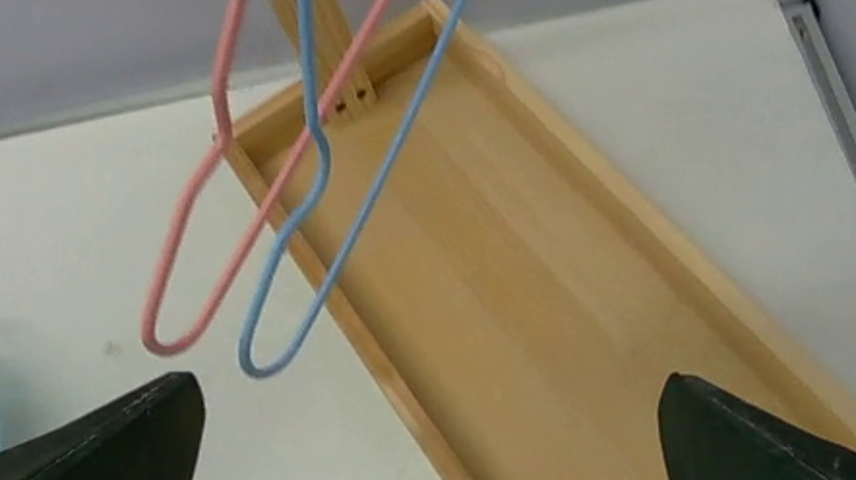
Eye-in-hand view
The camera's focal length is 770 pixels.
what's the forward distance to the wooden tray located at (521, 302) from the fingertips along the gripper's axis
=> 28.5 centimeters
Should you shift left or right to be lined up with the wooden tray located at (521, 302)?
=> right
